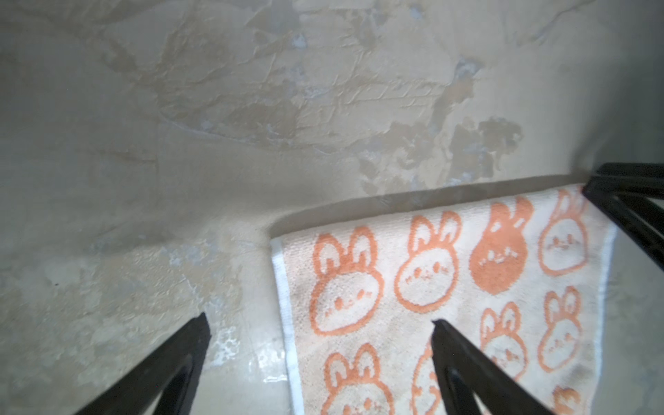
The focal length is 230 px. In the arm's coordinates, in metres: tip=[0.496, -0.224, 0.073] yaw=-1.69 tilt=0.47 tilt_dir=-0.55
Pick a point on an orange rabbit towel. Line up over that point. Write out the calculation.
Orange rabbit towel: pixel (501, 265)
Going straight down, the gripper lands at: (301, 283)
Error right in the picture ~ 0.155 m
Error up in the picture ~ 0.000 m
Picture right, in the arm's axes = (cos(yaw), sin(yaw)) = (cos(-1.69), sin(-1.69)) = (-0.119, -0.993)
Picture up, in the arm's axes = (-sin(yaw), cos(yaw)) = (0.993, -0.119)
Move = error right * picture right + error up * picture up = 0.155 * (-0.119, -0.993) + 0.000 * (0.993, -0.119) = (-0.018, -0.154) m
New position = tip + move = (0.496, -0.224) + (-0.018, -0.154) = (0.478, -0.378) m
Length of the move = sqrt((-0.018)**2 + (-0.154)**2) = 0.155 m
Lined up before moving (within 0.02 m)? 0.155 >= 0.02, so no
